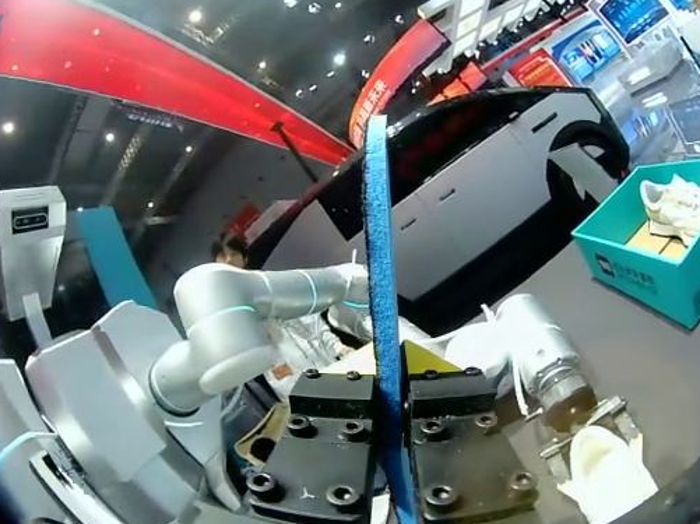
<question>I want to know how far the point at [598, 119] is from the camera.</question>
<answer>185 cm</answer>
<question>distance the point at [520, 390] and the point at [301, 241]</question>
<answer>272 cm</answer>
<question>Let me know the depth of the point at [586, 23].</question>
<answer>351 cm</answer>
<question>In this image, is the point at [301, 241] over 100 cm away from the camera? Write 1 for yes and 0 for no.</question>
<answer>1</answer>
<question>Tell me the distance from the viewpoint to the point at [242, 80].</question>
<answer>502 cm</answer>
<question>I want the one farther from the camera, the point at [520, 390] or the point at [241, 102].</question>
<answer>The point at [241, 102]</answer>
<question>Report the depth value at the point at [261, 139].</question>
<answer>594 cm</answer>
